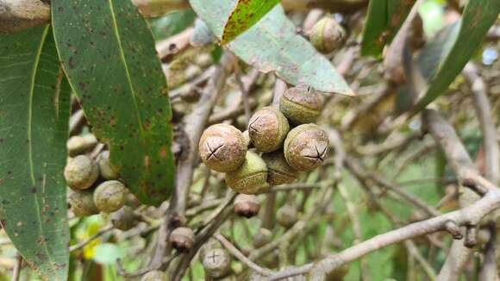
In the actual world, the green gum nut at [268, 129] is how far from the brown gum nut at [222, 147], in centimeters?
1.3 centimeters

What's the 3D distance the gum nut cluster at [268, 144] to the spot at [45, 135], in centimeters?
9.3 centimeters

please estimate depth for the brown gum nut at [222, 147]
Answer in centimeters.
21.1 centimeters

